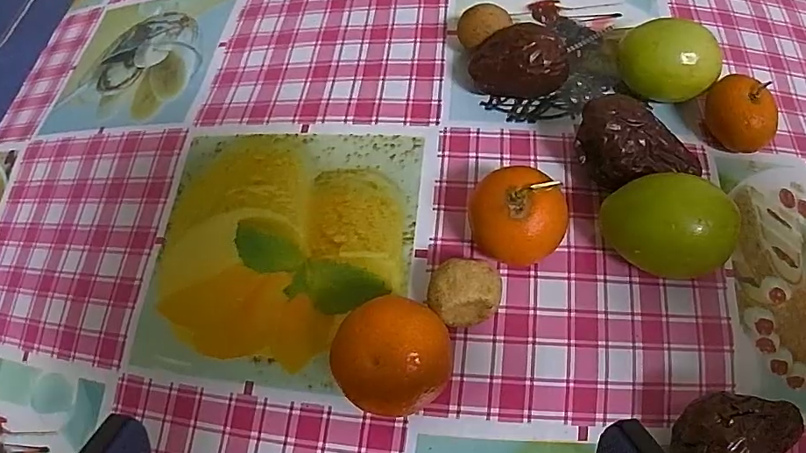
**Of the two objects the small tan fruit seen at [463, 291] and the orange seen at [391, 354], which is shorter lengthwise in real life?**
small tan fruit

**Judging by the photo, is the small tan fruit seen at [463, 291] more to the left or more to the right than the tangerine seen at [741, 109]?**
left

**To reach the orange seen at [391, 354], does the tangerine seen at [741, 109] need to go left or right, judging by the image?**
left

